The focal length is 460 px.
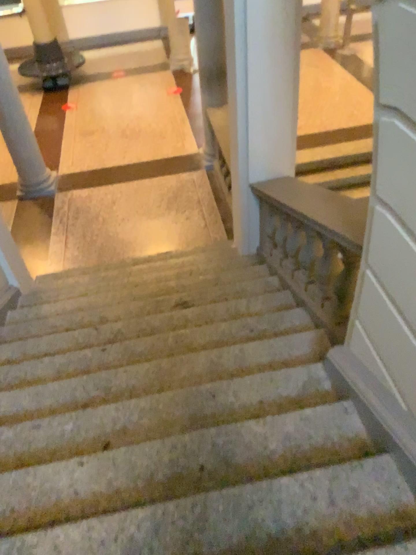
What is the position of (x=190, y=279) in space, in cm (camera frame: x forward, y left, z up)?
(429, 15, -8)

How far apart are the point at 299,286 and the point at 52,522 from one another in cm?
233

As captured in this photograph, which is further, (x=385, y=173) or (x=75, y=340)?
(x=75, y=340)

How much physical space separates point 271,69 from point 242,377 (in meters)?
2.24

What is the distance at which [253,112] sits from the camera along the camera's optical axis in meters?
3.52

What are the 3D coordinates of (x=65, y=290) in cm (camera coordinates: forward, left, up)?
(456, 141, -19)

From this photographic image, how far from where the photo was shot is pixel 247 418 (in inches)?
85.7

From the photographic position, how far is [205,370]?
267 centimetres

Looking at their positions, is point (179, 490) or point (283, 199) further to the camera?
point (283, 199)

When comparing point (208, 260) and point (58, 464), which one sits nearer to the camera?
point (58, 464)

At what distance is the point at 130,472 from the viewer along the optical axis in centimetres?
192

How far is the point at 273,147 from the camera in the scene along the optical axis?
3.70 metres

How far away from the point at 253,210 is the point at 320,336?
1.71 m

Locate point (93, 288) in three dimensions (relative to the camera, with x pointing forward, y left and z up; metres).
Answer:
(4.49, 1.11, -0.16)

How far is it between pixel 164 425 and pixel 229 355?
0.69m

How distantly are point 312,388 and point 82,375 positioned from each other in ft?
4.55

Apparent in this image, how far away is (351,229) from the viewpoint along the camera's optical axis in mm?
2252

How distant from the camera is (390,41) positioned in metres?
1.35

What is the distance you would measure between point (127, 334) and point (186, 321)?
0.44 meters

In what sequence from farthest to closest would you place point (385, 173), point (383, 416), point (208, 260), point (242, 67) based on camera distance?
1. point (208, 260)
2. point (242, 67)
3. point (383, 416)
4. point (385, 173)

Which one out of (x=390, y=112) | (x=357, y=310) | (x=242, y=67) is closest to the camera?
(x=390, y=112)

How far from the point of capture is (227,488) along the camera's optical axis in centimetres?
181

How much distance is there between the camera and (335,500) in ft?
5.32
